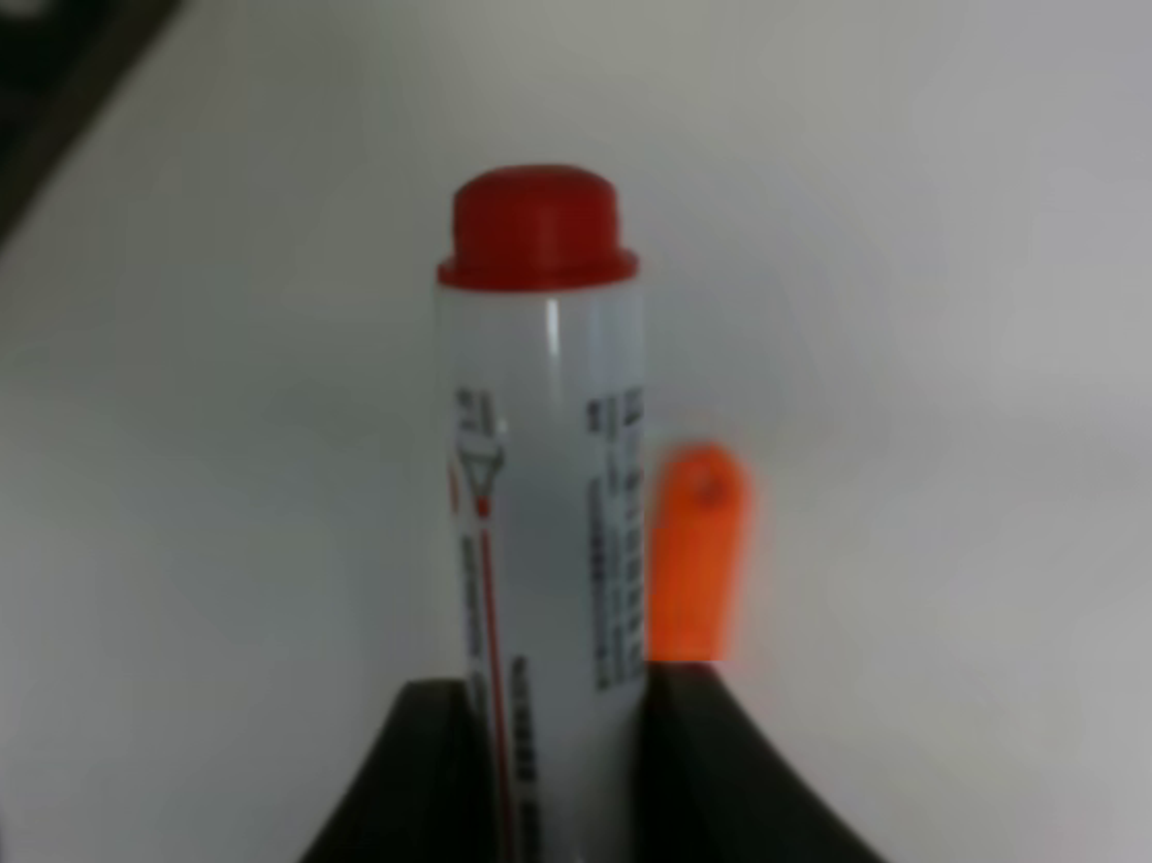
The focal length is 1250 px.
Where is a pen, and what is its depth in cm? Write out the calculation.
Position in the image: (537, 519)
Opposite edges: (460, 579), (644, 577)
Size in the image = √((644 - 460)² + (579 - 577)²) = 184 px
Real size ≈ 1.5 cm
Depth = focal length × real size / size in the image = 1250 × 1.5 / 184 = 10.2 cm
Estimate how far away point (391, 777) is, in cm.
9.4
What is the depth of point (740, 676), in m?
0.203
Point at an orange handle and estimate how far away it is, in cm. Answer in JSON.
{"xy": [698, 554], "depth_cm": 19.7}
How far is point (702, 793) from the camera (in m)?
0.090
